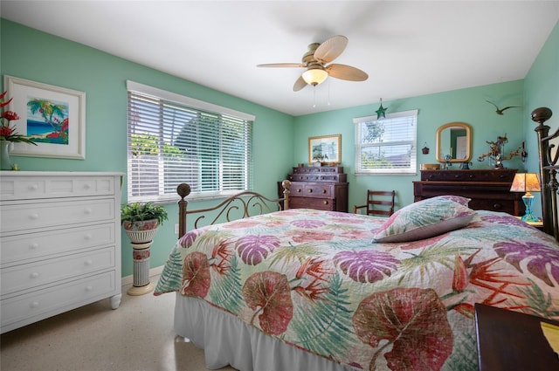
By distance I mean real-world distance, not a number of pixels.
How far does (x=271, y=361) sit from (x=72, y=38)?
3.19 metres

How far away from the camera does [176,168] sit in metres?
3.26

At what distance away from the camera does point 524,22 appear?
2072mm

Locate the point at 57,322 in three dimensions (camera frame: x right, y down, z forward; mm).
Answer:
(-1827, 1127, 2016)

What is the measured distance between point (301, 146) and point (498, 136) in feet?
10.3

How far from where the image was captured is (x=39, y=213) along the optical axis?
1.79 meters

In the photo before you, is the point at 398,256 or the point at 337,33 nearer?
the point at 398,256

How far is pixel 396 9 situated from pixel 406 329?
86.9 inches

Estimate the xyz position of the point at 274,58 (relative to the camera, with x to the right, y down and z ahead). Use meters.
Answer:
(-0.05, -1.41, 2.71)

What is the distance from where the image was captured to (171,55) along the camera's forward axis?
266 cm

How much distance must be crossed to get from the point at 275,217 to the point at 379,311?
4.61 ft

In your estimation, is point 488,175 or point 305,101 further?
point 305,101

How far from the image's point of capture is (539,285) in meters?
0.77

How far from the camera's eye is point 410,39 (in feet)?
7.65

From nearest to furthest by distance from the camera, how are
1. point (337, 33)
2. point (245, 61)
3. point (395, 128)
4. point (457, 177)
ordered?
point (337, 33) < point (245, 61) < point (457, 177) < point (395, 128)

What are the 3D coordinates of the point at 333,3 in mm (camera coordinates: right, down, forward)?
(407, -1382, 1857)

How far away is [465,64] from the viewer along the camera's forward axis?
284 cm

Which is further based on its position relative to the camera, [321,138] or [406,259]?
[321,138]

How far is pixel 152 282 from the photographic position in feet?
9.23

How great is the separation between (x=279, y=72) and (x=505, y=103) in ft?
10.3

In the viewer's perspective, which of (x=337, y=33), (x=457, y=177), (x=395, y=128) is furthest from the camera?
(x=395, y=128)

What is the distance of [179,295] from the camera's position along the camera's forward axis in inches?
67.2

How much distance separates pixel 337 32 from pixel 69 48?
2.56 metres
